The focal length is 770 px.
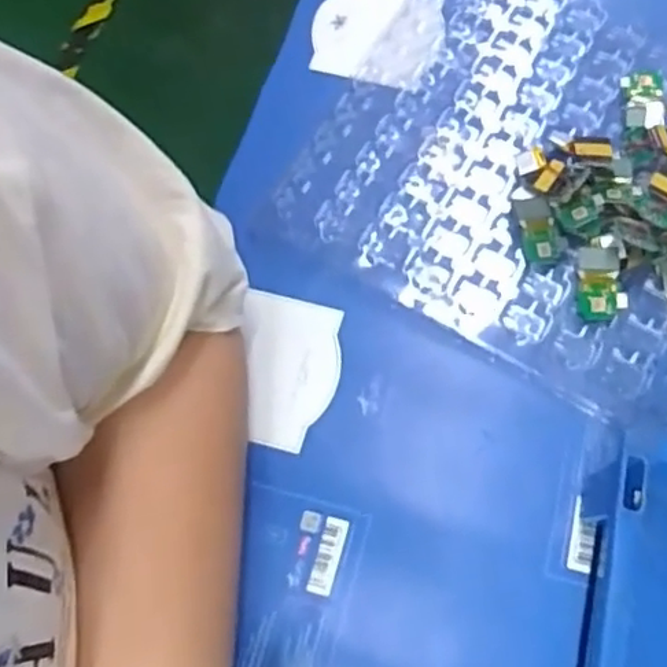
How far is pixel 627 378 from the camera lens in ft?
1.27

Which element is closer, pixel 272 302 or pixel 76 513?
pixel 76 513

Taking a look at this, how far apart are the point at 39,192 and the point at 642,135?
1.085 ft

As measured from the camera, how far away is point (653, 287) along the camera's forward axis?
0.40 m

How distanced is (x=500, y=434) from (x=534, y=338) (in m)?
0.05

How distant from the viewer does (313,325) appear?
423 mm

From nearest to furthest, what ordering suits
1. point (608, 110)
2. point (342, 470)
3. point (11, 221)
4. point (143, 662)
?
point (11, 221), point (143, 662), point (342, 470), point (608, 110)

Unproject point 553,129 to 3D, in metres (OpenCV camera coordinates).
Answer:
(0.132, -0.122, 0.441)

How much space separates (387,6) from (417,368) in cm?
23.9

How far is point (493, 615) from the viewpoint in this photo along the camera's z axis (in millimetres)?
368

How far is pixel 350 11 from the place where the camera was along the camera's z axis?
1.587ft

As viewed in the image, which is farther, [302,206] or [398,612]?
[302,206]

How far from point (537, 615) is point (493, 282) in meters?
0.16

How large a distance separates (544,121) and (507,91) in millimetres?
30

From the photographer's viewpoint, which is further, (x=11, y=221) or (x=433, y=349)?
(x=433, y=349)

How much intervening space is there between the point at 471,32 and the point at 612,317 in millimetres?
204

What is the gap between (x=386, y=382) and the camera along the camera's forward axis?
0.41m

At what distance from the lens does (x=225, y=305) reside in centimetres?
36.3

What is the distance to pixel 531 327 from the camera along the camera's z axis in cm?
40.4

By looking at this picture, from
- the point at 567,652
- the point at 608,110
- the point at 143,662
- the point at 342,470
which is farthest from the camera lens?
the point at 608,110

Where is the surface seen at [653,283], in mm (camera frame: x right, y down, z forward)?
(174, -27, 402)

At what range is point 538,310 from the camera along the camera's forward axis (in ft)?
1.33

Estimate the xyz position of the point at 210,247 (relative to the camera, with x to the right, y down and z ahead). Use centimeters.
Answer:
(-5.0, -3.6, 32.6)
